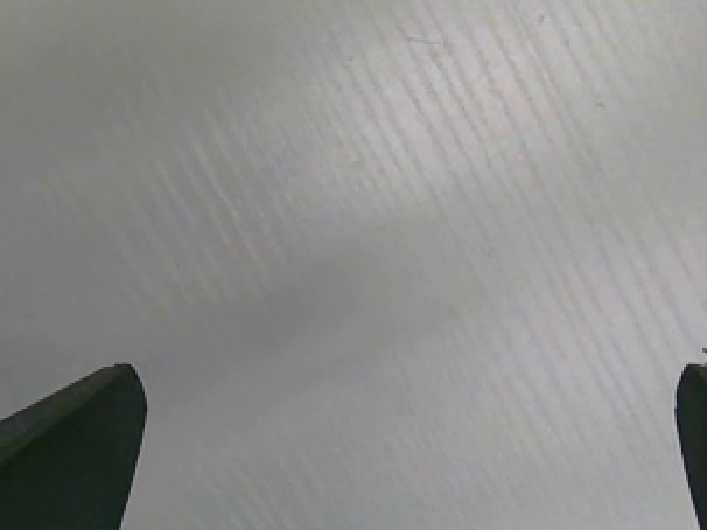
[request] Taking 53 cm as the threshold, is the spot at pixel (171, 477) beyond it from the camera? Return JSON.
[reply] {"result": false}
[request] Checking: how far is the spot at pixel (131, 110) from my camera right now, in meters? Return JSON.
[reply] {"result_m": 0.219}
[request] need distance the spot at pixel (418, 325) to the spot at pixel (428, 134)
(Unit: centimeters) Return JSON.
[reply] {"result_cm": 4.8}
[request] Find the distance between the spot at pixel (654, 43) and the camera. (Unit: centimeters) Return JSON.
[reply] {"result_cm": 22.8}
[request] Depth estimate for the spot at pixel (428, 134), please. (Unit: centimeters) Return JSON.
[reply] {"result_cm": 22.6}
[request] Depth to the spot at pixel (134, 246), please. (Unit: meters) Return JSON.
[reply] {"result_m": 0.223}
